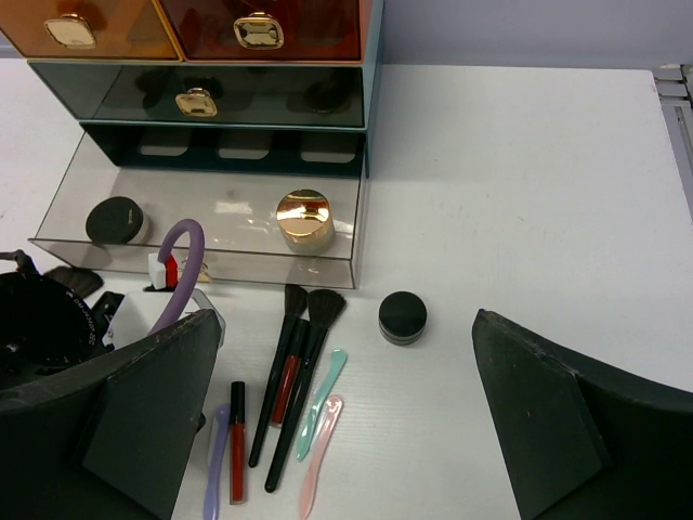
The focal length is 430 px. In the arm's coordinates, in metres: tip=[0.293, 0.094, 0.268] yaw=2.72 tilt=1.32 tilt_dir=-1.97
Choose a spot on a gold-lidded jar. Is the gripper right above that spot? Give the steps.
Gold-lidded jar: pixel (304, 213)
Spot straight below the gripper: (369, 413)
Offset right in the picture ~ -0.059 m
Offset up in the picture ~ 0.185 m
Picture right, in the arm's axes = (cos(yaw), sin(yaw)) = (cos(2.72), sin(2.72)) = (-0.912, 0.409)
Picture up, in the arm's axes = (-sin(yaw), cos(yaw)) = (-0.409, -0.912)
Move = offset right * picture right + offset up * picture up = -0.059 * (-0.912, 0.409) + 0.185 * (-0.409, -0.912) = (-0.022, -0.193) m
Target = tip + move = (0.293, 0.094) + (-0.022, -0.193) = (0.271, -0.099) m
Length of the move = sqrt((-0.022)**2 + (-0.193)**2) = 0.194 m
Lined up (within 0.02 m)? 0.194 >= 0.02, so no
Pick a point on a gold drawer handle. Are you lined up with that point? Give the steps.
Gold drawer handle: pixel (258, 31)
Spot straight below the gripper: (369, 413)
Offset right in the picture ~ -0.076 m
Offset up in the picture ~ 0.264 m
Picture right, in the arm's axes = (cos(yaw), sin(yaw)) = (cos(2.72), sin(2.72)) = (-0.912, 0.409)
Picture up, in the arm's axes = (-sin(yaw), cos(yaw)) = (-0.409, -0.912)
Move = offset right * picture right + offset up * picture up = -0.076 * (-0.912, 0.409) + 0.264 * (-0.409, -0.912) = (-0.039, -0.272) m
Target = tip + move = (0.293, 0.094) + (-0.039, -0.272) = (0.254, -0.178) m
Length of the move = sqrt((-0.039)**2 + (-0.272)**2) = 0.275 m
Lined up (within 0.02 m)? 0.275 >= 0.02, so no
